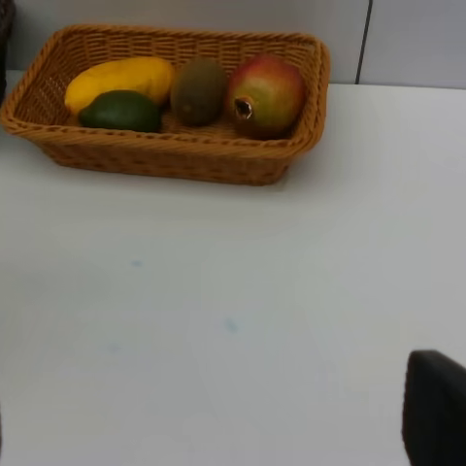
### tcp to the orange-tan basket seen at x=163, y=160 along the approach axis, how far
43.3cm

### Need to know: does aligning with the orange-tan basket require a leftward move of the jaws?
yes

